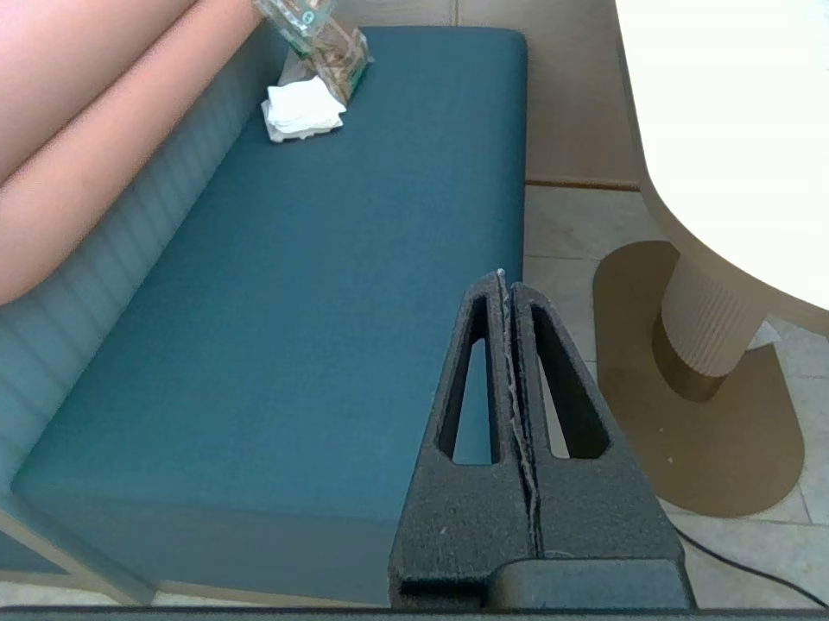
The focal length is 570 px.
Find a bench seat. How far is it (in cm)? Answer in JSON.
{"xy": [285, 302], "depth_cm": 76.1}
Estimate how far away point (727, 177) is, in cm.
42.6
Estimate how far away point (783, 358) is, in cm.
127.0
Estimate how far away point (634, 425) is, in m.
1.136
